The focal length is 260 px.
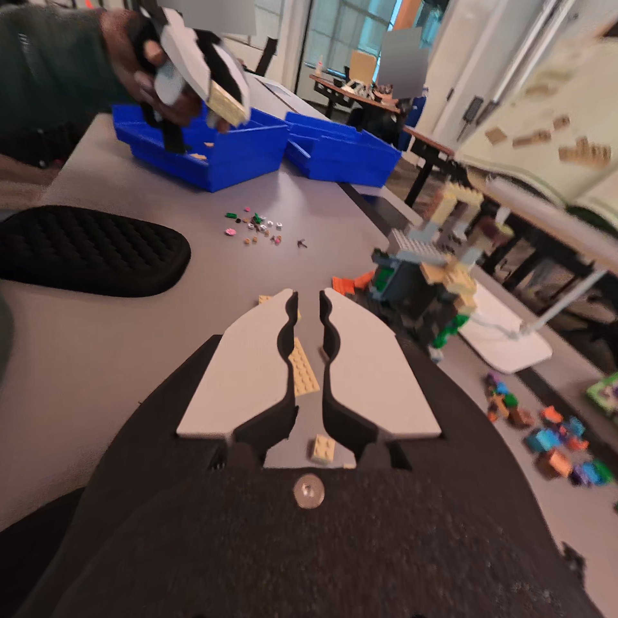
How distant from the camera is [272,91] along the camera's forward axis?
128.4 cm

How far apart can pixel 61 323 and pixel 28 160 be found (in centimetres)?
177.0

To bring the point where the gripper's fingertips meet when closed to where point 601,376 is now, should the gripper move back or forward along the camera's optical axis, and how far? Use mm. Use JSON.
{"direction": "forward", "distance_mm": 261}

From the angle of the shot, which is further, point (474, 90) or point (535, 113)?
point (474, 90)

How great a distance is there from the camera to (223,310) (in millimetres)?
291

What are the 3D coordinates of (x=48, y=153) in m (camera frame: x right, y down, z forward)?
(-1.321, -0.788, 1.316)

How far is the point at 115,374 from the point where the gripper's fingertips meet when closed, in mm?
183

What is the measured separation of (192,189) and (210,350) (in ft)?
1.580

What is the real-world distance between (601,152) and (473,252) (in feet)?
0.600

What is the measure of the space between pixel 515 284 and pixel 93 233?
86.80 inches

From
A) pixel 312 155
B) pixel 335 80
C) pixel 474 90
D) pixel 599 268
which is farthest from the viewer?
pixel 474 90

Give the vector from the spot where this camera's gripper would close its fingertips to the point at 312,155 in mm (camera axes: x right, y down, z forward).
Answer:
(9, -365, 489)

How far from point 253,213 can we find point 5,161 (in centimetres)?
223.0

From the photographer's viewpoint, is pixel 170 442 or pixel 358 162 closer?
pixel 170 442

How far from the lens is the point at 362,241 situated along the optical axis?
0.507 meters

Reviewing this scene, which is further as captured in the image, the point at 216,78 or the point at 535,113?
the point at 535,113

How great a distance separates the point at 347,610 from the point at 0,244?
38.0 cm

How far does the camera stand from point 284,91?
137.7cm

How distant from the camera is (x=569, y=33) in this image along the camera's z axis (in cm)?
336.8

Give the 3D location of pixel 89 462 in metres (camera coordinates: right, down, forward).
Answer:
(-0.143, 0.100, 0.169)

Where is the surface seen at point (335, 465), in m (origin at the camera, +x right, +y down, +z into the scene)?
(0.021, 0.127, 0.209)

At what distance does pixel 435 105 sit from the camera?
4529 millimetres

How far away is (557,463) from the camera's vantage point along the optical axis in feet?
0.818

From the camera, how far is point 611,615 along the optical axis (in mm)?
189

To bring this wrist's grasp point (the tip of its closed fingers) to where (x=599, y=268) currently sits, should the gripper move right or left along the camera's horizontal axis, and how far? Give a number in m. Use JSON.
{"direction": "right", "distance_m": 0.347}

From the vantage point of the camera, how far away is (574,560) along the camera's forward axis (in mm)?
208

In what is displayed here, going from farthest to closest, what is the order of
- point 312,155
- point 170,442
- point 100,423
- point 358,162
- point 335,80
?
point 335,80 → point 358,162 → point 312,155 → point 100,423 → point 170,442
